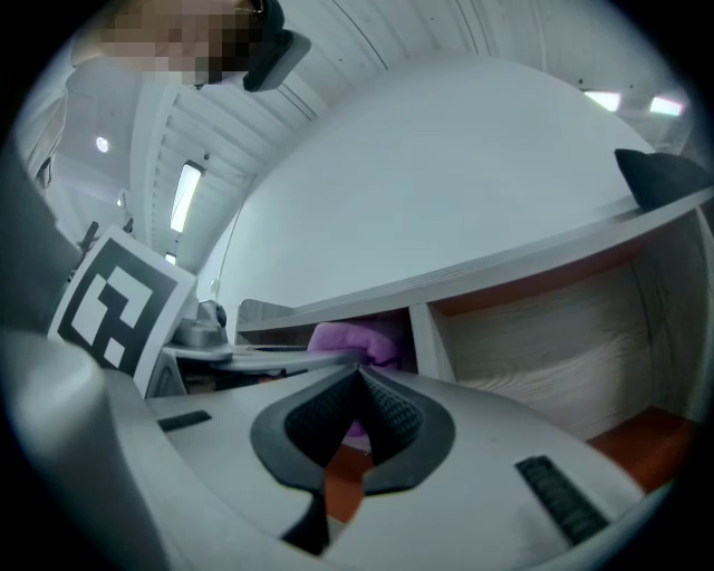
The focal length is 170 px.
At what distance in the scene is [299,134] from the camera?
988 millimetres

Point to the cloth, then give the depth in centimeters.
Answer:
(356, 338), 13.0 centimeters

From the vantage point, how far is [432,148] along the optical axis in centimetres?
29.5

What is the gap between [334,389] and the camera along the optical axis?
0.079m

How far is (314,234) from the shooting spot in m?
0.435

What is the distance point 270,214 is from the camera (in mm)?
691

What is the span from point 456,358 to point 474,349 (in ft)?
0.082

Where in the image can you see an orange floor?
(636,439)

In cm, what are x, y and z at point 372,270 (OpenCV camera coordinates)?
(2.5, -1.8, 29.9)

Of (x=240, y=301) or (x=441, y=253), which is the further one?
(x=240, y=301)

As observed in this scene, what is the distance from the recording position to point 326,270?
367 millimetres

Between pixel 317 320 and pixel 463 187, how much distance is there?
30.6 centimetres

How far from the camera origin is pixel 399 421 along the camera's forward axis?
0.210ft

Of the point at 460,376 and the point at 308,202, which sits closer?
the point at 460,376

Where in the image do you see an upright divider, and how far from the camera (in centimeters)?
(423, 340), 9.6 centimeters

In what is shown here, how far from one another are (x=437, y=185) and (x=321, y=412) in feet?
1.153

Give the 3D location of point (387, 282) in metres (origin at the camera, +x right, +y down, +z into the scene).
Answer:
(0.049, 0.004, 0.273)

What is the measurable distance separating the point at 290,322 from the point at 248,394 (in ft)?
0.372

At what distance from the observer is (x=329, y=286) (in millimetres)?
347

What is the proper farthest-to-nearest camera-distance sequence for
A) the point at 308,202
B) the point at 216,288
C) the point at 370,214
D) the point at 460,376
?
the point at 216,288 > the point at 308,202 > the point at 370,214 > the point at 460,376
